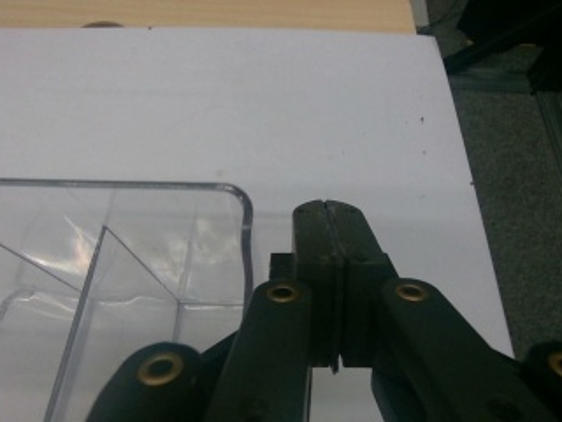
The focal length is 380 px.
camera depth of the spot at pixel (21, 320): 178 mm
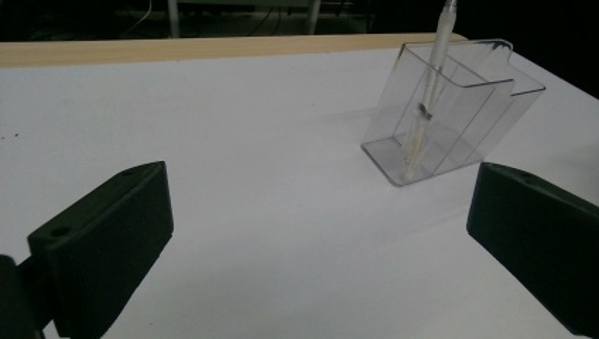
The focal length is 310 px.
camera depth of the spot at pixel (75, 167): 224 mm
